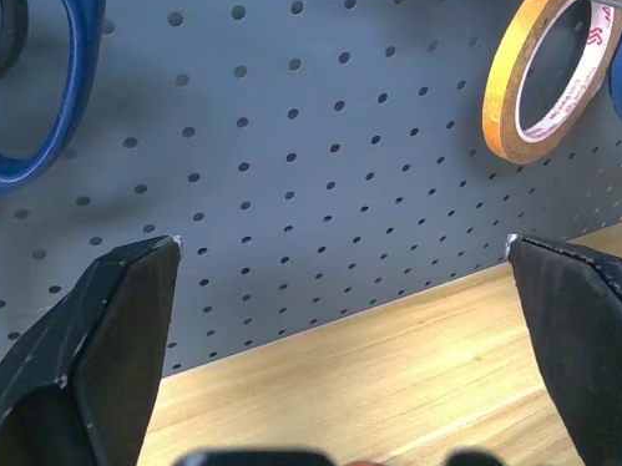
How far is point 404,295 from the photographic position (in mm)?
378

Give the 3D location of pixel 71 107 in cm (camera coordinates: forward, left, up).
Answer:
(13.1, 6.5, 3.4)

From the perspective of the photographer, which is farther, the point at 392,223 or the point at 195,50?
the point at 392,223

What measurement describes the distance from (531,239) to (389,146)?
17.4cm

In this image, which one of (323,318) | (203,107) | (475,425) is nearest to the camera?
(203,107)

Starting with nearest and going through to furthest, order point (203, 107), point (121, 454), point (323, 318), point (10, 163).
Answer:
point (121, 454), point (10, 163), point (203, 107), point (323, 318)

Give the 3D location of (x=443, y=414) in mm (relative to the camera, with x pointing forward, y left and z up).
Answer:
(312, -82, -114)

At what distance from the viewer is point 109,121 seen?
191 mm

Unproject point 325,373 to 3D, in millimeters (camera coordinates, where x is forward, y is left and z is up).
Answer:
(328, -10, -92)

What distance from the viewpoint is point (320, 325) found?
35.6 cm

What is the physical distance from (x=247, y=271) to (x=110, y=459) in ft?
0.71

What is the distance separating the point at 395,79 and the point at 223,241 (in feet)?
0.40

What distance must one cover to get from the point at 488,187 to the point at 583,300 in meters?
0.27

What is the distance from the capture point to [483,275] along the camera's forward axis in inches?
15.62

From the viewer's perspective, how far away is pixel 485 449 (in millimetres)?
297

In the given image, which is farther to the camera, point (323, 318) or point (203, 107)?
point (323, 318)

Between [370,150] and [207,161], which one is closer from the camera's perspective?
[207,161]

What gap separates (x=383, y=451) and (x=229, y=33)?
0.24 metres

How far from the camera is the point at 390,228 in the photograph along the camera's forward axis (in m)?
0.32

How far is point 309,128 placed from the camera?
23.7cm

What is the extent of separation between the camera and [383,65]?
230 millimetres

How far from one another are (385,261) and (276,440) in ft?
0.44

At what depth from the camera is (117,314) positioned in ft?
0.24
